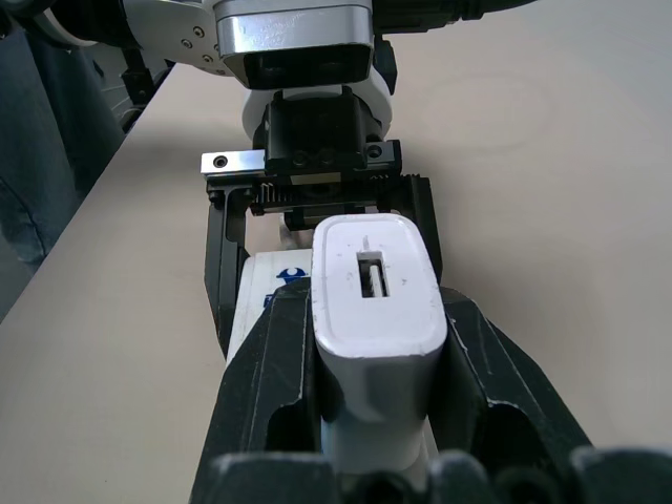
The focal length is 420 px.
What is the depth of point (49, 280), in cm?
19.2
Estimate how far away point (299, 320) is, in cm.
7.4
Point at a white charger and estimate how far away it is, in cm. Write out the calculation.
Position in the image: (379, 317)
Edge pixels: (318, 347), (445, 337)
Apparent size = sqrt((445 - 318)^2 + (347 - 337)^2) = 127 px
Physical size: about 2.1 cm
Distance from the camera = focal length * physical size / apparent size = 420 * 2.1 / 127 = 6.9 cm
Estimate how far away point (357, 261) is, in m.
0.081
